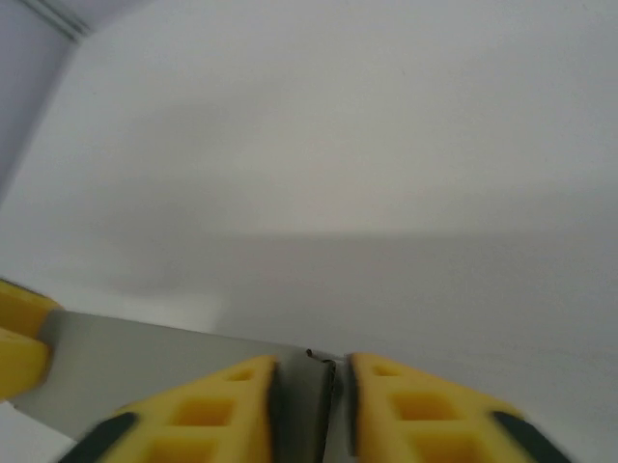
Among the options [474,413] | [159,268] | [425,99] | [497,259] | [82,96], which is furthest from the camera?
[82,96]

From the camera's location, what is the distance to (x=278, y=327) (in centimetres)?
22.3

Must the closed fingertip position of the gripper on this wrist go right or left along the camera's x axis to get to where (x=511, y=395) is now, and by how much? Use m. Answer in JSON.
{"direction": "right", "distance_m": 0.081}

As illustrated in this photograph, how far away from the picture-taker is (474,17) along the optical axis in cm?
23.3

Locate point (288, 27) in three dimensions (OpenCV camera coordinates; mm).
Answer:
(-20, -180, 331)

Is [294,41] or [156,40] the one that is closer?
[294,41]

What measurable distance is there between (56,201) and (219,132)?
265 mm

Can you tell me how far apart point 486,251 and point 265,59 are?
0.254 meters

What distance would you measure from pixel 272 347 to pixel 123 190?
33.5 centimetres

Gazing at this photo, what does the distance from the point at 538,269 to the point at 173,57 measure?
0.427 meters

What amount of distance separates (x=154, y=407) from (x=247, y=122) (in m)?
0.273

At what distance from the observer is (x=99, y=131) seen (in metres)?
0.457

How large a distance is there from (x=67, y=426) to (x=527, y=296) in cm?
19.2

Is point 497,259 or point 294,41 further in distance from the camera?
point 294,41

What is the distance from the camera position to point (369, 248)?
212mm

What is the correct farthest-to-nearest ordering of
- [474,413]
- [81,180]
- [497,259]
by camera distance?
[81,180] > [497,259] > [474,413]

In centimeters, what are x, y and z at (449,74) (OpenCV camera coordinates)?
(8.4, -9.5, 22.7)

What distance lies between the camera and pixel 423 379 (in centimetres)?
7.6

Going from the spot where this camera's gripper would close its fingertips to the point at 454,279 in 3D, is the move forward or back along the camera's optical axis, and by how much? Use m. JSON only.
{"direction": "forward", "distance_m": 0.089}

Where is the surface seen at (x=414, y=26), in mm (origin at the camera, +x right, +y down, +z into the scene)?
(71, -140, 255)

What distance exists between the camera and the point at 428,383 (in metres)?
0.075

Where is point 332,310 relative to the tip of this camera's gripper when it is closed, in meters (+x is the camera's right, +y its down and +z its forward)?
(0.011, 0.008, 0.116)

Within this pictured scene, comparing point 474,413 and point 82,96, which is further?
point 82,96

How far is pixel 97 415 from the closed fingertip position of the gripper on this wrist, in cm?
9.1

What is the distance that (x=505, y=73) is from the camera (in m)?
0.208

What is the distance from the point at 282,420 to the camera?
0.299 ft

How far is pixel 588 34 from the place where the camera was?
19.2cm
